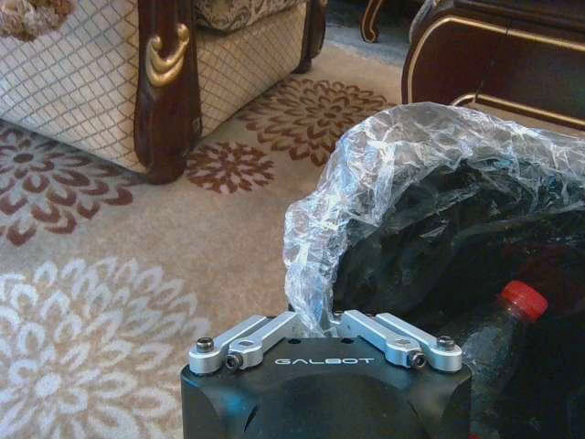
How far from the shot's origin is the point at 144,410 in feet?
1.558

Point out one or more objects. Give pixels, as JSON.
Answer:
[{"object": "crinkled liner", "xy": [383, 165]}, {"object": "clear red-capped bottle", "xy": [512, 315]}]

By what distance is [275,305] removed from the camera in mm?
618

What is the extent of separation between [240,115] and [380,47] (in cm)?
107.8

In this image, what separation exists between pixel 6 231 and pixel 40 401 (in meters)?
0.358

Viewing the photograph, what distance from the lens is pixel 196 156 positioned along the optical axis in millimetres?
916

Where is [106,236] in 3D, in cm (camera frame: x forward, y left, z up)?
(68.8, 36.3, -2.4)

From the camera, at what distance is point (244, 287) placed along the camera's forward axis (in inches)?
25.20

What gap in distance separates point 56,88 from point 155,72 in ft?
0.701

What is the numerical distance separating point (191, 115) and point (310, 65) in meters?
0.772

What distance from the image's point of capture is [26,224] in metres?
0.684

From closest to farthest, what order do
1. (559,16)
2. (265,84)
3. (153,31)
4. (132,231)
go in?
(559,16)
(153,31)
(132,231)
(265,84)

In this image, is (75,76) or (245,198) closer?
(75,76)

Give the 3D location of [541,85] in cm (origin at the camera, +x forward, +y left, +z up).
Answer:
(52.2, -35.9, 20.2)

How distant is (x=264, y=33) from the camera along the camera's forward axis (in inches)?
38.53

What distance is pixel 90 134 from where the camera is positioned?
70.2 cm

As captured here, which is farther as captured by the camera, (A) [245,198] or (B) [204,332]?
(A) [245,198]

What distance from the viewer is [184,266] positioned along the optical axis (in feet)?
2.156
